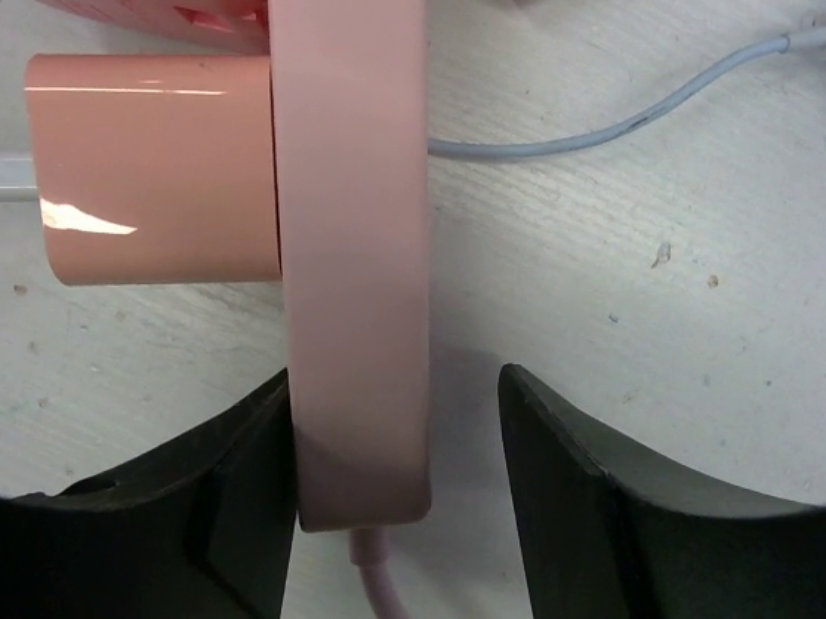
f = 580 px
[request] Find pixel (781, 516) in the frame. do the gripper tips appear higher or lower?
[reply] higher
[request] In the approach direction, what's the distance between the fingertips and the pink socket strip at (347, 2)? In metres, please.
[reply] approximately 0.018 metres
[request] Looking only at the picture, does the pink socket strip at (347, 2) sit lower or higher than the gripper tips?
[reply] higher
